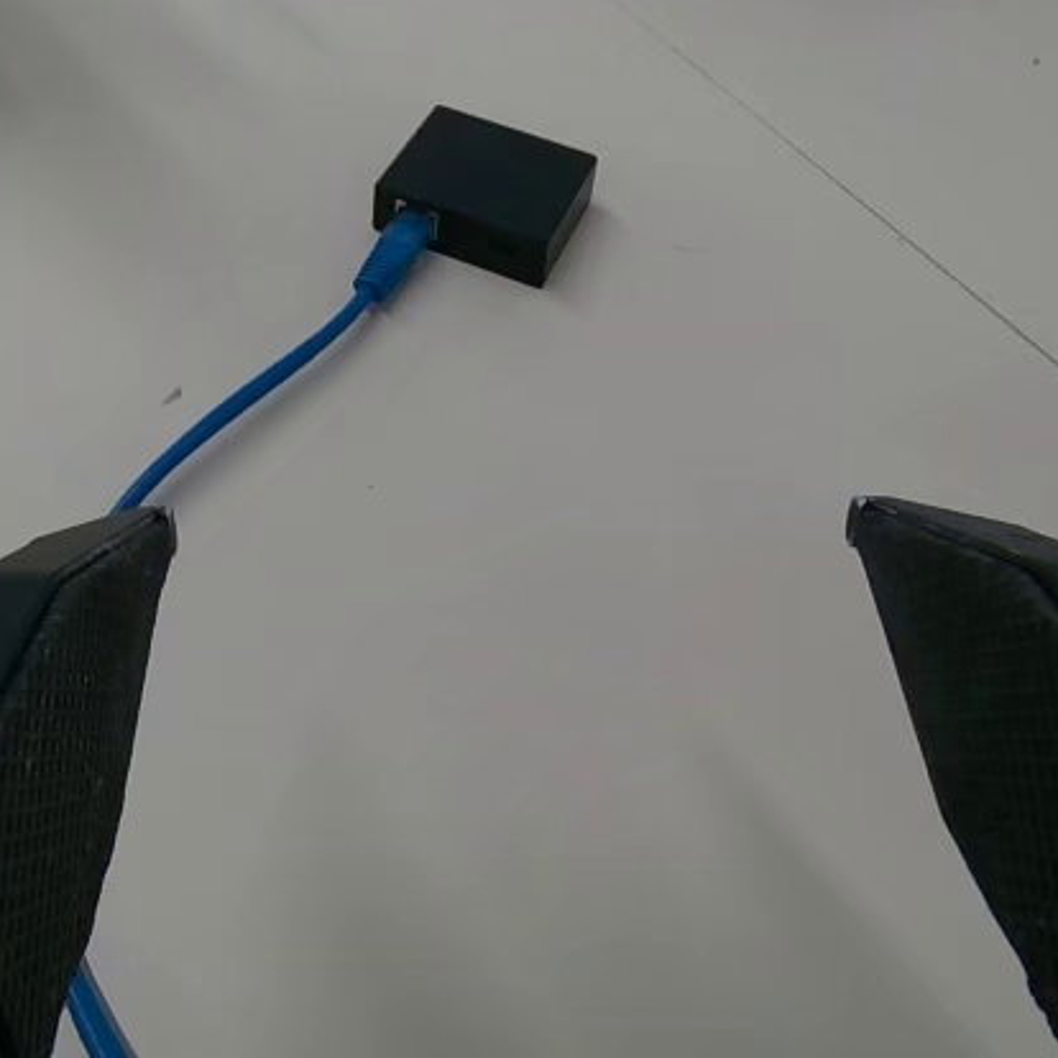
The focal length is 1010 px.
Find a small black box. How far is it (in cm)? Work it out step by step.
Location: (509, 190)
Edges: (394, 159), (574, 225)
Size in the image = sqrt((574 - 394)^2 + (225 - 159)^2) = 192 px
Real size ≈ 5.6 cm
Distance = focal length * real size / size in the image = 1010 * 5.6 / 192 = 29.5 cm
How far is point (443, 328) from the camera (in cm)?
27.8
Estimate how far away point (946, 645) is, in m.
0.086
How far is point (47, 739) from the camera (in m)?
0.069
